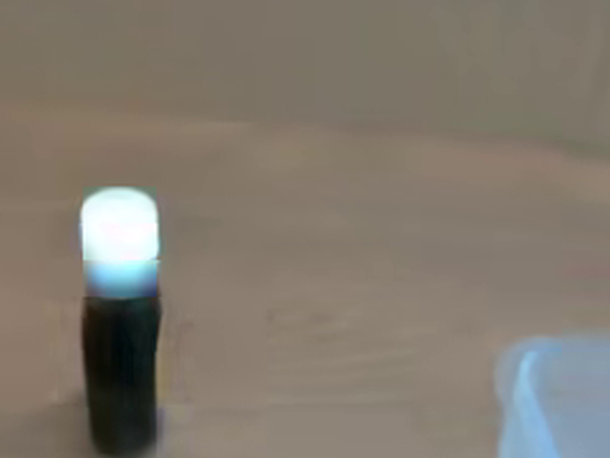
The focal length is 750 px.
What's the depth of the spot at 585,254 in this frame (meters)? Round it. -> It's 0.51 meters away.
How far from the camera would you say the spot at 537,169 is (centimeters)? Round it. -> I'd estimate 61 centimeters.
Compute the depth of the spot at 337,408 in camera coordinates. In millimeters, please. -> Somewhere near 367 millimeters.
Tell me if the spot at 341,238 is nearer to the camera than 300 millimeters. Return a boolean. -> false
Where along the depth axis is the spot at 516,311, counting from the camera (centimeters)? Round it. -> It's roughly 45 centimeters from the lens.
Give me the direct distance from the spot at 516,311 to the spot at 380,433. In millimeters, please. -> ~137 millimeters
